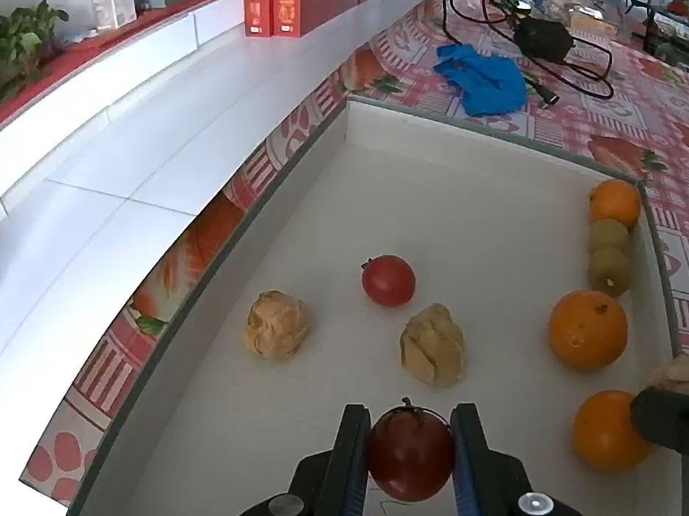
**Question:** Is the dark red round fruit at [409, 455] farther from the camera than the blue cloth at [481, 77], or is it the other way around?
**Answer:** The blue cloth

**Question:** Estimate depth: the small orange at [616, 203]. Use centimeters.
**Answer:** 26 centimeters

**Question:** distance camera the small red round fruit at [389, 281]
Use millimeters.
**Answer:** 201 millimeters

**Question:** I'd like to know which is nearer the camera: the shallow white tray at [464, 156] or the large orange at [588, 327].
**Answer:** The large orange

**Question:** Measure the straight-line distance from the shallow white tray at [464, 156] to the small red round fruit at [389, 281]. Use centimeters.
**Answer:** 13 centimeters

